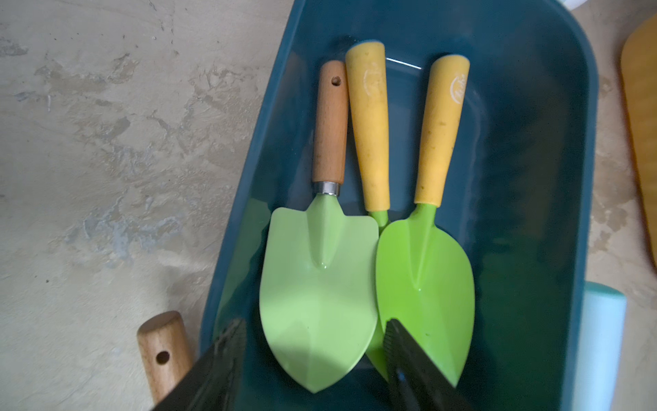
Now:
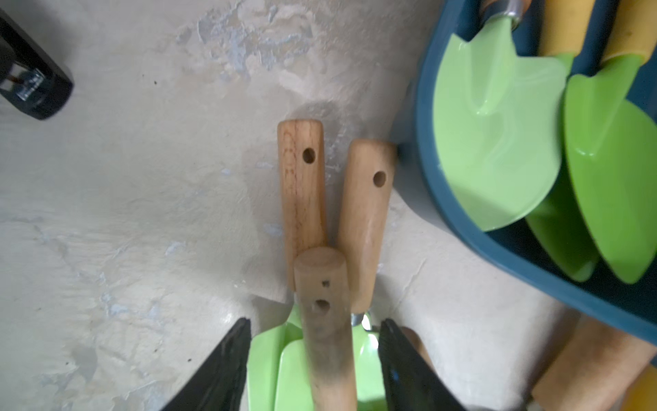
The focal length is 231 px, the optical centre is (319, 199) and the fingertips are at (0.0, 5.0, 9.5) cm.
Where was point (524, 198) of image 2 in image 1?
[352, 350]
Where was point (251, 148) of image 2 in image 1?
[138, 324]
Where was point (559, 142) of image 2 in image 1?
[376, 291]
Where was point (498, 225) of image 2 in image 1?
[333, 379]
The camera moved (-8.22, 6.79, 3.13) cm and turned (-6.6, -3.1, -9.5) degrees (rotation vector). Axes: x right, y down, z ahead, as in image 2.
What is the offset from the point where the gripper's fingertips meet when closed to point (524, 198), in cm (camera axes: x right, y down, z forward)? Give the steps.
Same point in image 1: (352, 350)
Lens distortion: small
With the camera's turn undone = (352, 350) rotated by (6.6, 3.1, 9.5) degrees = (340, 319)
Shift in x = 340 − 524 = -184 px
Pixels from centre = 340 − 319 = 21 px
Depth = (focal length × move right − pixels from centre × move ahead) ÷ shift = (231 × (-8.22) − 21 × 3.13) ÷ (-184) = (-1898.82 − 65.73) ÷ (-184) = -1964.55 ÷ (-184) = 10.7 cm
Right of the camera = (x − centre x) × depth ÷ focal length = (524 − 319) × 10.7 ÷ 231 = 9.5 cm
Down from the camera = (y − centre y) × depth ÷ focal length = (198 − 199) × 10.7 ÷ 231 = 0.0 cm
From the fingertips = (right, down, depth) − fingertips = (9.5, 0.0, 10.7) − (0.0, 5.0, 9.5) = (9.5, -5.0, 1.2) cm
If I closed now, would that point be between the fingertips? no
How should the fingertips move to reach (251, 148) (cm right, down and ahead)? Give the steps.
Same point in image 1: (138, 324)
Lens distortion: small, but non-square pixels can throw off triangulation
Estimated depth ≈ 13.6 cm
Right of the camera = (x − centre x) × depth ÷ focal length = (251 − 319) × 13.6 ÷ 231 = -4.0 cm
Down from the camera = (y − centre y) × depth ÷ focal length = (148 − 199) × 13.6 ÷ 231 = -3.0 cm
From the fingertips = (right, down, depth) − fingertips = (-4.0, -3.0, 13.6) − (0.0, 5.0, 9.5) = (-4.0, -8.0, 4.1) cm
If I closed now, would that point be between the fingertips? no
